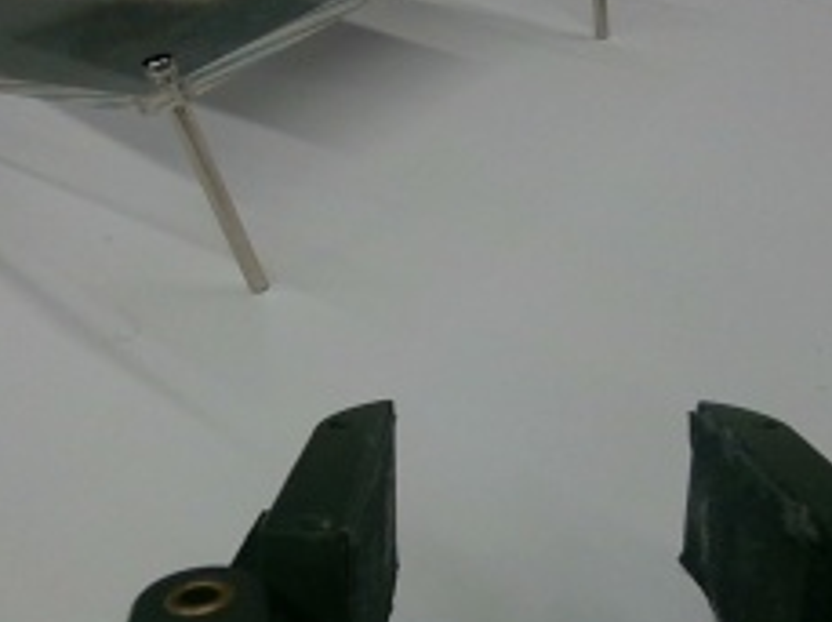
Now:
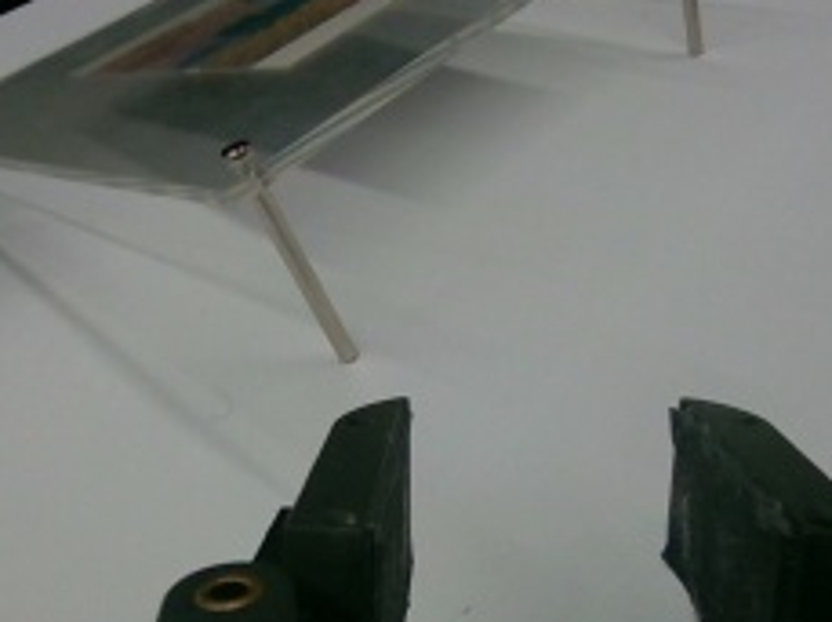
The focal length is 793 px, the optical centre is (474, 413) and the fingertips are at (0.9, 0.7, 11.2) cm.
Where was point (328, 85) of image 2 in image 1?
[253, 13]
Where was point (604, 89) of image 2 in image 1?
[513, 60]
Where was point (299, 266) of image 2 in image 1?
[216, 190]
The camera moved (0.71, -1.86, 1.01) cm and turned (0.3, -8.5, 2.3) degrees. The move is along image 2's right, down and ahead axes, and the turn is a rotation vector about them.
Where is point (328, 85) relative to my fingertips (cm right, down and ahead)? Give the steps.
Same point in image 1: (253, 13)
Lens distortion: small
Without the rotation = (253, 13) rotated by (-0.3, 8.5, -2.3) degrees = (361, 37)
Parallax in y = 37 − 85 = -48 px
Pixels from centre = 37 − 413 = -376 px
Depth = (focal length × move down − pixels from centre × move ahead) / parallax = (793 × (-1.86) − (-376) × 1.01) / (-48) = (-1474.98 − (-379.76)) / (-48) = -1095.22 / (-48) = 22.8 cm
Right of the camera = (x − centre x) × depth / focal length = (328 − 474) × 22.8 / 793 = -4.2 cm
Down from the camera = (y − centre y) × depth / focal length = (85 − 413) × 22.8 / 793 = -9.4 cm
Offset = (right, down, depth) − fingertips = (-4.2, -9.4, 22.8) − (0.9, 0.7, 11.2) = (-5.1, -10.1, 11.6) cm
Would the fingertips close on that exact spot? no
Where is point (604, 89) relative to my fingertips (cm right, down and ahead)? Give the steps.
Same point in image 1: (513, 60)
Lens distortion: small
Without the rotation = (513, 60) rotated by (-0.3, 8.5, -2.3) degrees = (618, 55)
Parallax in y = 55 − 89 = -34 px
Pixels from centre = 55 − 413 = -358 px
Depth = (focal length × move down − pixels from centre × move ahead) / parallax = (793 × (-1.86) − (-358) × 1.01) / (-34) = (-1474.98 − (-361.58)) / (-34) = -1113.4 / (-34) = 32.7 cm
Right of the camera = (x − centre x) × depth / focal length = (604 − 474) × 32.7 / 793 = 5.4 cm
Down from the camera = (y − centre y) × depth / focal length = (89 − 413) × 32.7 / 793 = -13.4 cm
Offset = (right, down, depth) − fingertips = (5.4, -13.4, 32.7) − (0.9, 0.7, 11.2) = (4.5, -14.1, 21.5) cm
Would the fingertips close on that exact spot? no
